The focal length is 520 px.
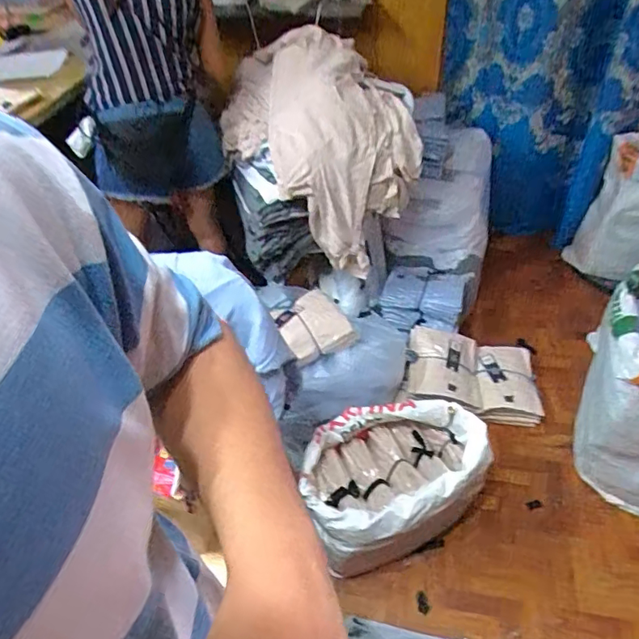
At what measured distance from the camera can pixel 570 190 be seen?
202.5 cm

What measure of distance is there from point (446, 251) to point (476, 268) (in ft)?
0.368

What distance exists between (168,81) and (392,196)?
0.633 meters

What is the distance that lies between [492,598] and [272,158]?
1210 mm

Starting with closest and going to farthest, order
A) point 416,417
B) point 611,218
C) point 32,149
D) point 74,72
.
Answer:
point 32,149
point 416,417
point 74,72
point 611,218

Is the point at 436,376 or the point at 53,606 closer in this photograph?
the point at 53,606

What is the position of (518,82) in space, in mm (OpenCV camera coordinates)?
(614, -731, 1592)

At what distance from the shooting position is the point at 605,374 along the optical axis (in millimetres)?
1173

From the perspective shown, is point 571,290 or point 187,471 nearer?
point 187,471

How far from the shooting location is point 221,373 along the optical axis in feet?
1.228

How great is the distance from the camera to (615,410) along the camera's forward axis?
3.885ft

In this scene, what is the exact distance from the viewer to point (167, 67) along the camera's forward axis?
1.260 meters

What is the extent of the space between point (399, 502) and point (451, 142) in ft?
3.497

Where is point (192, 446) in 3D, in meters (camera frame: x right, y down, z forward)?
(-0.086, 0.086, 0.349)

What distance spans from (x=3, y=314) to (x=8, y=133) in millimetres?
84

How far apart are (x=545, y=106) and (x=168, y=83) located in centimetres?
117.9

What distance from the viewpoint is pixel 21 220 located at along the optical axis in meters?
0.221

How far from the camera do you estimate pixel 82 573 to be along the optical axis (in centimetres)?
22.3

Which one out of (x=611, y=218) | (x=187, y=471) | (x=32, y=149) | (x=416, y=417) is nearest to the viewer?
(x=32, y=149)

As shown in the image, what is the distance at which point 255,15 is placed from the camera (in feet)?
4.988

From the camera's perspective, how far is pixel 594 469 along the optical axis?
53.27 inches

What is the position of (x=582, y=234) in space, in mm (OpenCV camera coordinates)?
(955, -306, 1867)

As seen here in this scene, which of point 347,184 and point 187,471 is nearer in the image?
point 187,471
